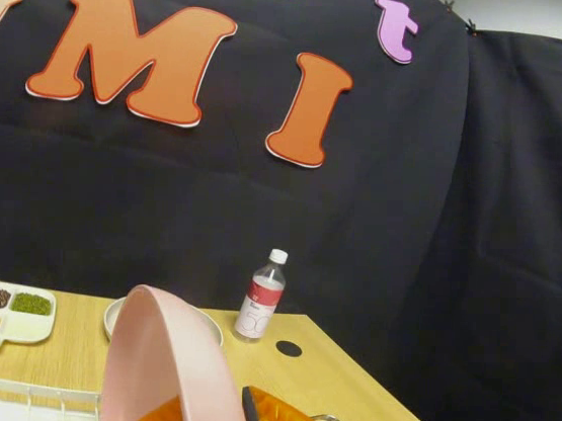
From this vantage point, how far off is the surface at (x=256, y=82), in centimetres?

Approx. 63.3 centimetres.

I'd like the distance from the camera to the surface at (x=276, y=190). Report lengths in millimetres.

Approx. 708 millimetres.

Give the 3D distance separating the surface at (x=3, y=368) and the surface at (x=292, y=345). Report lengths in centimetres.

Approx. 49.4 centimetres.

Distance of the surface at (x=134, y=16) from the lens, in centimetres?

Approx. 48.2 centimetres.

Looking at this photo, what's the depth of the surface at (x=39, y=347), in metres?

Approx. 0.319 metres.

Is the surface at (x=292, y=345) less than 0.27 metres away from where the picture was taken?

No.

